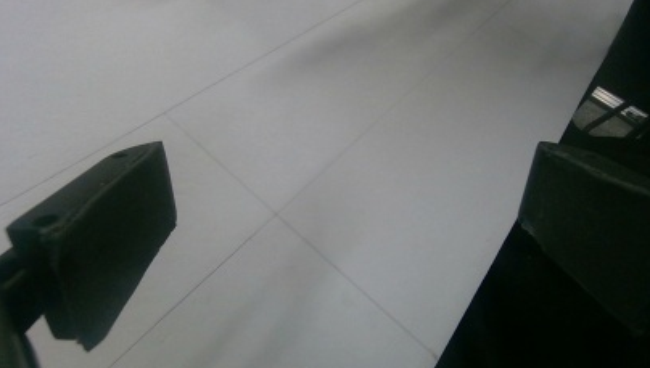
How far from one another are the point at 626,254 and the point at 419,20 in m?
0.296

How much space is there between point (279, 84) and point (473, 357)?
0.198m

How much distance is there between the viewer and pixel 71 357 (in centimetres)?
13.9

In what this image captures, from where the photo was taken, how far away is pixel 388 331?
6.68 inches

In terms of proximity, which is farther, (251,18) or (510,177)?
(251,18)

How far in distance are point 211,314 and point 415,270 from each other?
4.19 inches

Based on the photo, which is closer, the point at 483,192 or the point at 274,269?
the point at 274,269

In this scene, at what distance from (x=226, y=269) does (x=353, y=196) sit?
0.081m

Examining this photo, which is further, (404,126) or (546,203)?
(404,126)

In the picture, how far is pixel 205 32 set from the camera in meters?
0.249

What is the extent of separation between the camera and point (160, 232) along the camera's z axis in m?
0.078

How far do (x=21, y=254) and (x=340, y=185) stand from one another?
16.4 centimetres

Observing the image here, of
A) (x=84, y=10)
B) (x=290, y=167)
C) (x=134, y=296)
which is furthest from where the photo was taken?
(x=84, y=10)

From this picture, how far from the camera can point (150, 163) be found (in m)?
0.074

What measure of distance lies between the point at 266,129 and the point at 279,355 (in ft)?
0.420

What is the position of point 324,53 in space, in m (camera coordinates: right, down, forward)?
(-0.001, -0.098, 0.263)

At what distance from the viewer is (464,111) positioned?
26.2cm

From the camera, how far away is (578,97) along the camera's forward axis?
301 mm

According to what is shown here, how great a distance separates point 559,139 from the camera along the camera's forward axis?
0.269m

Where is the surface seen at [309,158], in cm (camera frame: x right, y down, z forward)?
(-0.9, -1.6, 21.3)

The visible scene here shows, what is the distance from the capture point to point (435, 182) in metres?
0.223

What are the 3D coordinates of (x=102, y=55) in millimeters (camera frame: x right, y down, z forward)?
(-141, -82, 220)

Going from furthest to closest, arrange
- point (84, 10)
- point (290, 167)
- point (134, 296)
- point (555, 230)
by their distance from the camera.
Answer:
point (84, 10)
point (290, 167)
point (134, 296)
point (555, 230)
